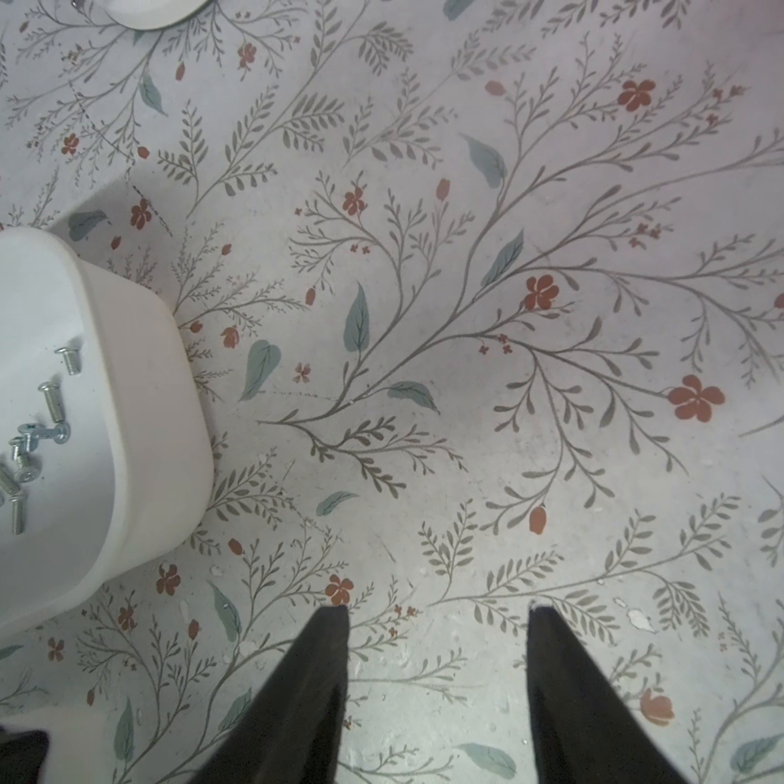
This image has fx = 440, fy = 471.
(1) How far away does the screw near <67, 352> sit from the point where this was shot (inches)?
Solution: around 10 inches
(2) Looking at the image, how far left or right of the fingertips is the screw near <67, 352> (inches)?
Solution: 9 inches left
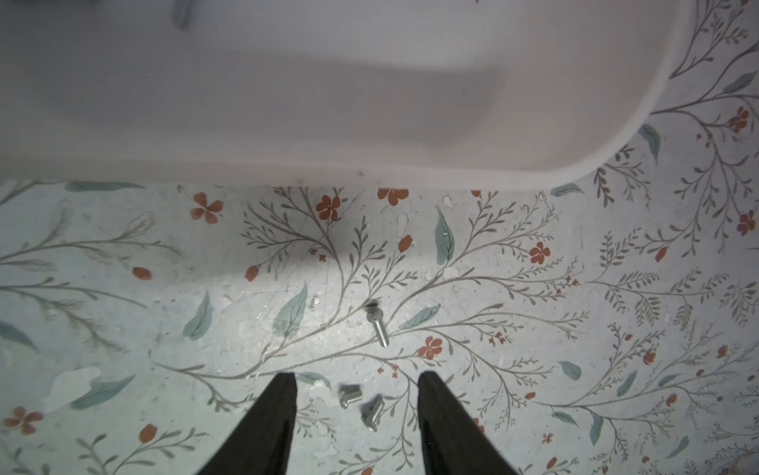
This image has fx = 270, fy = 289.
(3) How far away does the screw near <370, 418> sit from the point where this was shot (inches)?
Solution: around 6 inches
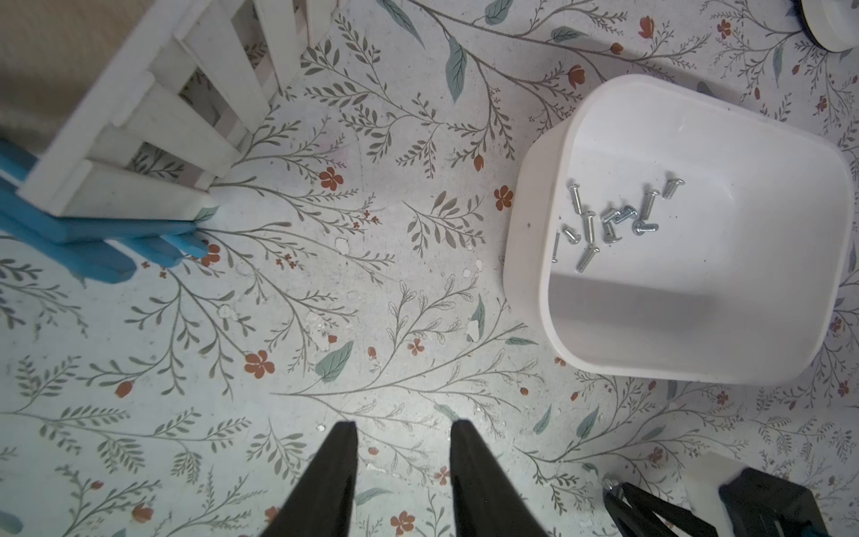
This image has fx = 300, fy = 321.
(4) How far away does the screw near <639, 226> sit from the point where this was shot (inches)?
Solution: around 10 inches
